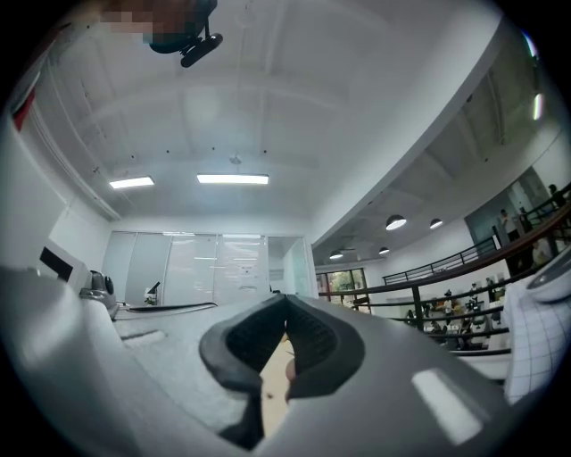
What distance separates point [356, 179] from the camera? -> 1.80 m
Is the separation between point [384, 124] and the camera under 0.49 m? -> nope
Of point [322, 160] and point [293, 283], which sits deeper in the scene? -> point [293, 283]
the depth at point [322, 251]? -> 6.15 m
How much is the distance from point [322, 251] to point [322, 160]? -> 4.36 m
Point [191, 248] and point [285, 214]: which one is nearer to the camera? -> point [191, 248]
How much is the distance from point [285, 214] to point [191, 248]? -> 2.41 m
distance point [293, 283] and point [356, 179] -> 3.19 m
